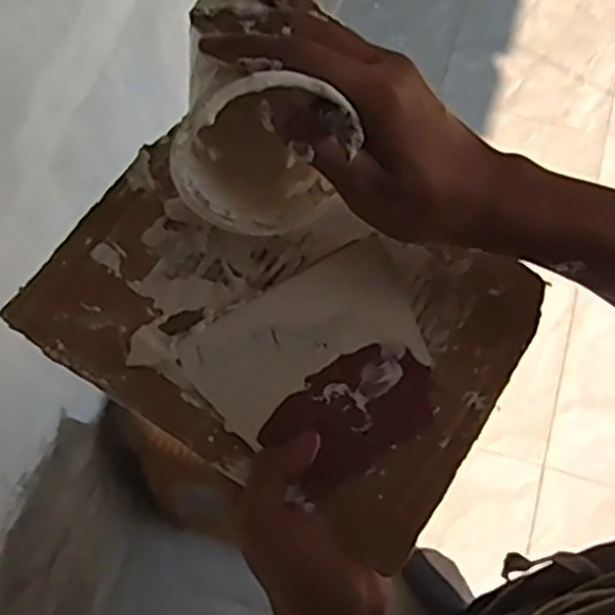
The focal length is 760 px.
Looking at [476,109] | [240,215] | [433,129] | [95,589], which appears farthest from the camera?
[476,109]

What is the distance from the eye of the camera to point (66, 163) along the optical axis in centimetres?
80.5

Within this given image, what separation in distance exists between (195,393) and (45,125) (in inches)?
18.41

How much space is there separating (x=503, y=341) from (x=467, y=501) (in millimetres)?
1062

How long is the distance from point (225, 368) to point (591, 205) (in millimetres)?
201

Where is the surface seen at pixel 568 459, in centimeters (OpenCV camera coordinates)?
(49.7, 28.9, 143.5)

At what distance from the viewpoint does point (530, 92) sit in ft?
5.73

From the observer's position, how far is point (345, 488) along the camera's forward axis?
0.38 meters

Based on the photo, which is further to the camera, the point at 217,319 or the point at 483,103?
the point at 483,103

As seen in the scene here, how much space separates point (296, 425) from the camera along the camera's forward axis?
15.27 inches

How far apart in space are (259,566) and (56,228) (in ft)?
1.81

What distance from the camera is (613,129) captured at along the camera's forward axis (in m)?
1.70

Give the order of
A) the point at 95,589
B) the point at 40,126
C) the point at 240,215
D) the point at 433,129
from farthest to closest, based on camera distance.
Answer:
the point at 95,589 → the point at 40,126 → the point at 240,215 → the point at 433,129

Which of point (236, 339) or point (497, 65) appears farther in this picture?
point (497, 65)

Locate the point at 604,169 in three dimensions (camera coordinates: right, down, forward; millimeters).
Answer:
(652, -302, 1663)

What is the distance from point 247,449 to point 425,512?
0.10 meters

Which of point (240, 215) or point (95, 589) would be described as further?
point (95, 589)

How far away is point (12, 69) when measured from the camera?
0.67 metres

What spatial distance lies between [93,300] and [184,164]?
0.11m

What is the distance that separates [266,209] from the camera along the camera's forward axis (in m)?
0.39

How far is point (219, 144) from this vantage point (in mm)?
382

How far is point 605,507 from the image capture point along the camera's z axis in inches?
55.22

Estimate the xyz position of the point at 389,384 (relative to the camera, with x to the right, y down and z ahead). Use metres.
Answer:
(0.043, 0.040, 0.396)
